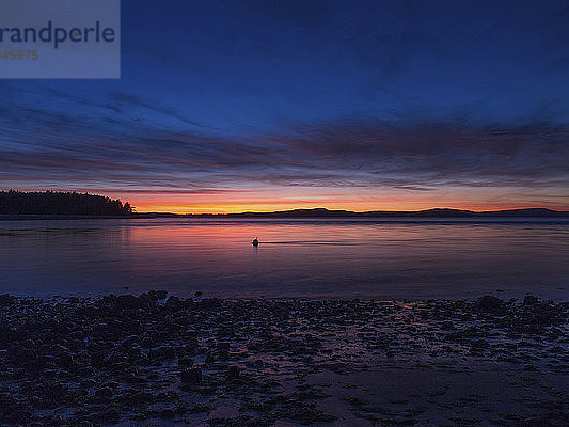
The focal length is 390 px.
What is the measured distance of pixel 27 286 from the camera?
13.9 meters

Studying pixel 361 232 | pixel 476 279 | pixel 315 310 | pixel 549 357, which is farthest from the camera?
pixel 361 232

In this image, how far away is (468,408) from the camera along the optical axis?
199 inches

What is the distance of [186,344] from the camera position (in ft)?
24.1

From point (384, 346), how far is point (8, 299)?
1035 cm

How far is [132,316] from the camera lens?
9151 millimetres

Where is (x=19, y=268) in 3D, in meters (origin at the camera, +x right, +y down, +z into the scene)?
(-12.12, 2.53, 17.85)

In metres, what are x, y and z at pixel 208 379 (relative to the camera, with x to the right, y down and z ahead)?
(-1.13, 2.47, 5.84)

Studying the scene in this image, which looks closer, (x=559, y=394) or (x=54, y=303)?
(x=559, y=394)

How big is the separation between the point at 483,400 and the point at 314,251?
788 inches

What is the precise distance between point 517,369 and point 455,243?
1078 inches

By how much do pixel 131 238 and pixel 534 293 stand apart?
112 feet

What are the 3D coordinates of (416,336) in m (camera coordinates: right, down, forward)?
(2.63, 2.45, 7.84)

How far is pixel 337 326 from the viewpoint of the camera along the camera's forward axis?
28.2 ft

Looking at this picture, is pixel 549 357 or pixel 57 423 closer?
pixel 57 423

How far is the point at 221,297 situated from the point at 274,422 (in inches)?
302

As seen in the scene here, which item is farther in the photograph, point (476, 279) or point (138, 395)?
point (476, 279)

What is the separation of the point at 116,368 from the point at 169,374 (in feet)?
2.71

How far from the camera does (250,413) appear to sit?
4896mm

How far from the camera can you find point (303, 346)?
7.26 metres

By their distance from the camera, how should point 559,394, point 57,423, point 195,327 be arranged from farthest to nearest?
1. point 195,327
2. point 559,394
3. point 57,423

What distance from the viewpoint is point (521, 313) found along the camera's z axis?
9.66 metres

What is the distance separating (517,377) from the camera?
5.95m
